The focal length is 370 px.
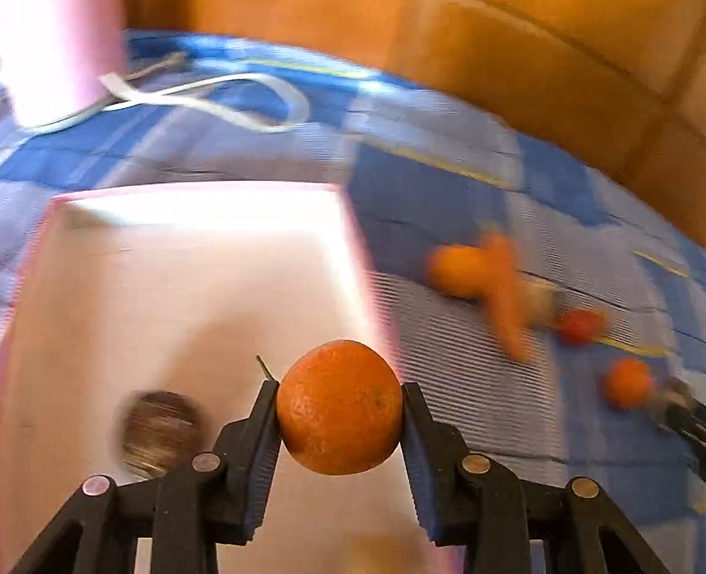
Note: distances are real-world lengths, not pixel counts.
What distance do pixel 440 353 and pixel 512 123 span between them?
1.274ft

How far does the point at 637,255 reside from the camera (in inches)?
12.92

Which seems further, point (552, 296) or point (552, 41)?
point (552, 41)

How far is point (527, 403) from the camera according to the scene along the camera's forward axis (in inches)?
8.03

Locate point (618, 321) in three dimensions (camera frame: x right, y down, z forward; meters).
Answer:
(0.242, 0.030, 0.277)

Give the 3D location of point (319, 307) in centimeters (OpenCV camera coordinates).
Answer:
(-1.9, 1.2, 20.7)

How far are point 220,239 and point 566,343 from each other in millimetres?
254

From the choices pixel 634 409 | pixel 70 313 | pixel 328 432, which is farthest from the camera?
pixel 634 409

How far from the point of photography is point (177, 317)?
0.599 feet

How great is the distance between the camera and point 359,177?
294 millimetres

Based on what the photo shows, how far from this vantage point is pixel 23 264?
0.143 meters

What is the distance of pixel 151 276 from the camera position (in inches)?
7.60

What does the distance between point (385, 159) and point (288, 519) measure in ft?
0.946

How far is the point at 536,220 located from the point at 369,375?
0.301 m

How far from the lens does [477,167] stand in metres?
0.349

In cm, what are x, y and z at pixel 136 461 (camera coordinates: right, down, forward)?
(-8.4, 6.8, 11.6)

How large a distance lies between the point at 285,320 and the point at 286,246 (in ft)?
0.174

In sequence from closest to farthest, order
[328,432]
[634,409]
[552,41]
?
[328,432], [634,409], [552,41]

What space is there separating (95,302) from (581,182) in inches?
19.55

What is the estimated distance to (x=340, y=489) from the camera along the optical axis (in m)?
0.150

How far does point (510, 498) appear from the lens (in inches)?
2.44

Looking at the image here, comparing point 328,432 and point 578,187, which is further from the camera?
point 578,187

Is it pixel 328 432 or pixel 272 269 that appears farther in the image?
pixel 272 269
